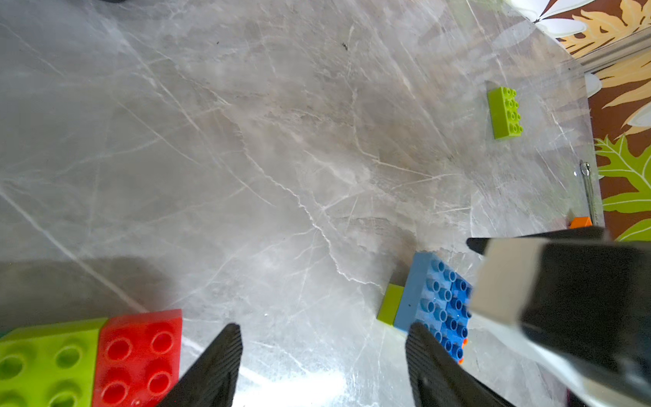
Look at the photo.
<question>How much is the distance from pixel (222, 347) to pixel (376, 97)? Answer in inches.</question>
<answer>Roughly 9.4 inches in a straight line.</answer>
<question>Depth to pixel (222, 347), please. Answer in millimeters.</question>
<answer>Maybe 81 millimeters.</answer>
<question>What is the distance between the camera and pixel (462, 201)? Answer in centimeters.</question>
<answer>It's about 30.9 centimeters away.</answer>
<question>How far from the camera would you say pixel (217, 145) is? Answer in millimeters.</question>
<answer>It's 178 millimeters away.</answer>
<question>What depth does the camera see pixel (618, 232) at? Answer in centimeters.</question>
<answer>56.7 centimeters or so.</answer>
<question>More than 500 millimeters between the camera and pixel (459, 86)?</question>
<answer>No</answer>
